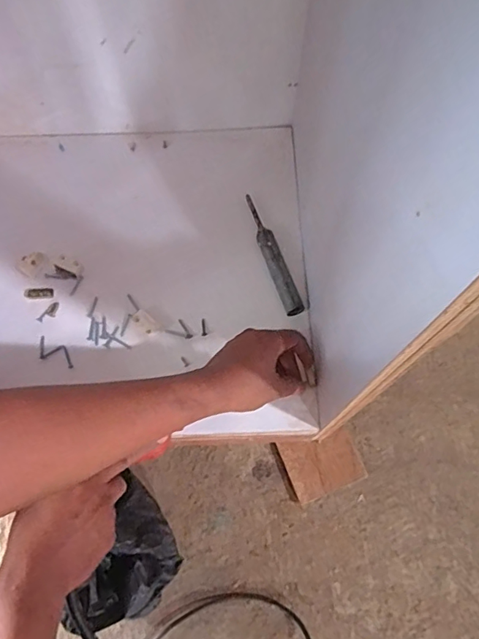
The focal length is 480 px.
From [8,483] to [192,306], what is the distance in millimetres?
346

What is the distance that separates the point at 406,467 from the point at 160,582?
36.1cm

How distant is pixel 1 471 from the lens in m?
0.330

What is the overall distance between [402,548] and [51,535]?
0.458m

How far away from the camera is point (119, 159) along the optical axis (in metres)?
0.724

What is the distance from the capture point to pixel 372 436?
0.690 meters

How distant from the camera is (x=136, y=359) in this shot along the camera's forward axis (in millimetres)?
612

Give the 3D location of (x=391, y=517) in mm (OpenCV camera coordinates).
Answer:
(208, 271, 657)

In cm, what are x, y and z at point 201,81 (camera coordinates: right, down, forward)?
(-5.4, -33.4, 67.7)

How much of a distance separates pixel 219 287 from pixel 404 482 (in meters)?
0.374

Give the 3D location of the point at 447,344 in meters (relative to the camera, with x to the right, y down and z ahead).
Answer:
(0.319, 0.038, 0.739)

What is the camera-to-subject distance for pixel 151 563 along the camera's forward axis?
0.579 metres

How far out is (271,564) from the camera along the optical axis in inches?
25.00

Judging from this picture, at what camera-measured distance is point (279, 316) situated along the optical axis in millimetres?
630

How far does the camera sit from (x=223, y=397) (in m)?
0.477

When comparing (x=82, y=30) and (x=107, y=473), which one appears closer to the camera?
(x=107, y=473)

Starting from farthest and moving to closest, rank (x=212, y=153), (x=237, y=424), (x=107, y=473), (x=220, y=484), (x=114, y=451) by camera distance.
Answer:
1. (x=212, y=153)
2. (x=220, y=484)
3. (x=237, y=424)
4. (x=107, y=473)
5. (x=114, y=451)

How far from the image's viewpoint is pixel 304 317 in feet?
2.092

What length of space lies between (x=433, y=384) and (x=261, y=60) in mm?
523

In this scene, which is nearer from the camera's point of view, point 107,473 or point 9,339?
point 107,473

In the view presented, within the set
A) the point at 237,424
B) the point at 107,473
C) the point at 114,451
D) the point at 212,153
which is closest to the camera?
the point at 114,451

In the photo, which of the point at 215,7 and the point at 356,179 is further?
the point at 356,179

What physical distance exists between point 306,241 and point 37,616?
0.529 meters
